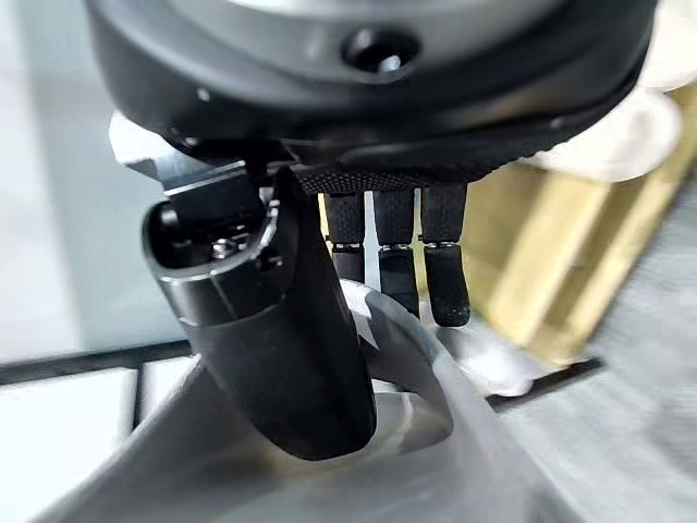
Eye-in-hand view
Between the point at (347, 425) and the point at (318, 158), the one that lies farther from the camera is the point at (347, 425).
Between the point at (180, 447) and the point at (444, 259), the one that lies farther from the camera is the point at (444, 259).
Between the point at (637, 51) and the point at (343, 465), the one that lies farther from the camera is the point at (343, 465).
Along the camera's viewing axis, the point at (375, 422) is 9.1 centimeters out.
In the real scene, the point at (375, 422) and the point at (444, 259) are separated by 8.2 centimeters, point to point.
The distance from the point at (343, 465) to the point at (180, 447) is 4.5 centimeters.
